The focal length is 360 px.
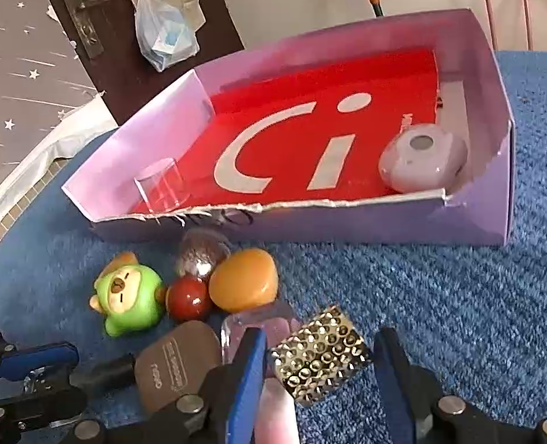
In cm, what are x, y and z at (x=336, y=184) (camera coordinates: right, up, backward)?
(4.0, 2.4, -22.4)

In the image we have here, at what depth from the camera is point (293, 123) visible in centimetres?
31.7

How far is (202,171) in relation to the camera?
1.044ft

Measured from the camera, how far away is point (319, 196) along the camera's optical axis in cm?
22.2

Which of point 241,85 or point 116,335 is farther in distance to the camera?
point 241,85

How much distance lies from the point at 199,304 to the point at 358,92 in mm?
240

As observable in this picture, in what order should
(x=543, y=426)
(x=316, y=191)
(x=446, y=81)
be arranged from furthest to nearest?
(x=446, y=81) → (x=316, y=191) → (x=543, y=426)

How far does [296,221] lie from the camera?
0.174 m

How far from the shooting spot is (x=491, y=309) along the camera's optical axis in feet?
0.404

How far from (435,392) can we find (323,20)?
1469 mm

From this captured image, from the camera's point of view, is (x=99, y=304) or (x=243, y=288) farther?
(x=99, y=304)

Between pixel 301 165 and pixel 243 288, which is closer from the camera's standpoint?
pixel 243 288

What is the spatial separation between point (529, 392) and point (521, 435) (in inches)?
1.90

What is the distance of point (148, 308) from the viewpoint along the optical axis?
18.7 centimetres

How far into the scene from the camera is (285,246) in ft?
0.656

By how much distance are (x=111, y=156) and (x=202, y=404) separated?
28.5cm

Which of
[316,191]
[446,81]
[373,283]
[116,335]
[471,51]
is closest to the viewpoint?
[373,283]

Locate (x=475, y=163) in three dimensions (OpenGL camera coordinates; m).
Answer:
(0.121, 0.038, -0.188)

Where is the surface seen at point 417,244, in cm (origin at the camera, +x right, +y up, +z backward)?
(7.0, -1.1, -16.4)

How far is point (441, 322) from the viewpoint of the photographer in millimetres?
129

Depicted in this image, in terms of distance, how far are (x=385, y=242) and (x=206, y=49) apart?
4.426 feet

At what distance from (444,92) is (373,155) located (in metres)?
0.105

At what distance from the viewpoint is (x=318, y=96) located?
0.335 metres
